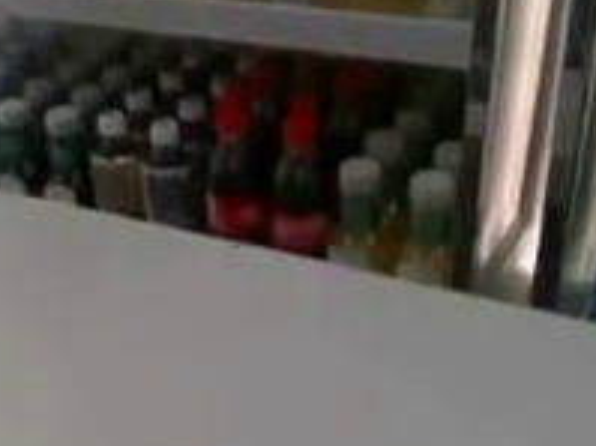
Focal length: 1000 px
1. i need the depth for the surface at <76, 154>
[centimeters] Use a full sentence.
Along the camera's viewing axis, the surface at <76, 154> is 111.4 centimeters out.
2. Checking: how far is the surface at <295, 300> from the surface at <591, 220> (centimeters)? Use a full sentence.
The 3D distance between the surface at <295, 300> and the surface at <591, 220> comes to 61.1 centimeters.
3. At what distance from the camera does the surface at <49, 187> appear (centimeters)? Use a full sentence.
The surface at <49, 187> appears at a camera distance of 115.4 centimeters.
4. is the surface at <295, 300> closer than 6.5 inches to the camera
Nope.
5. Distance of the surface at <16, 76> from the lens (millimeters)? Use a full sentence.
The surface at <16, 76> is at a depth of 1203 millimeters.
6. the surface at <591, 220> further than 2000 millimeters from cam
Nope.
